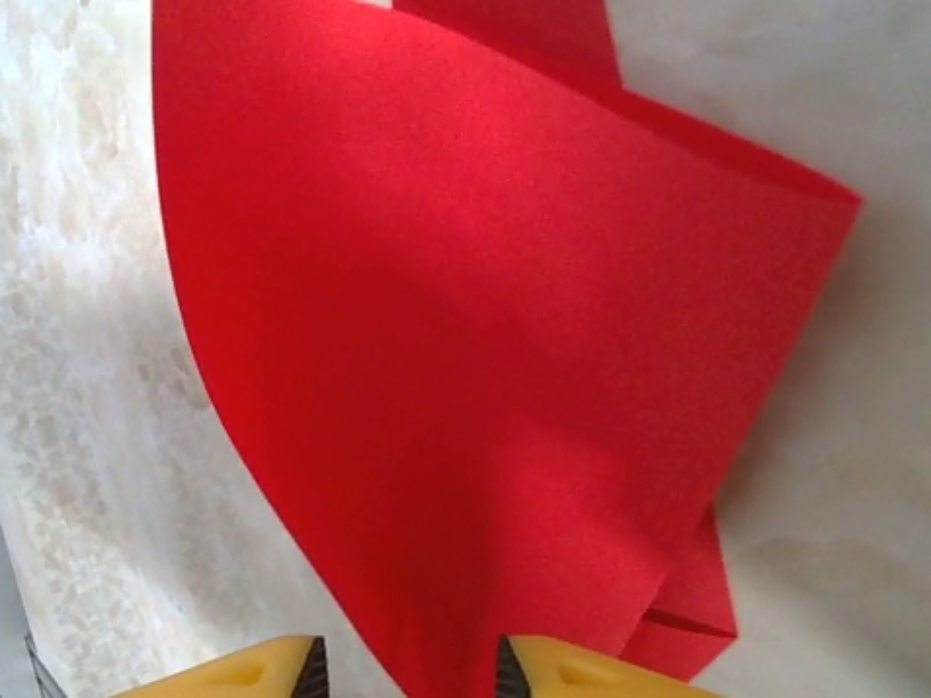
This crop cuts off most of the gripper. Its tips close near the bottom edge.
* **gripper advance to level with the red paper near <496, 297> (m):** 0.043
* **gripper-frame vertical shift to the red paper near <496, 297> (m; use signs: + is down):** -0.033
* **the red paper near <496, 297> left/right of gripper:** right
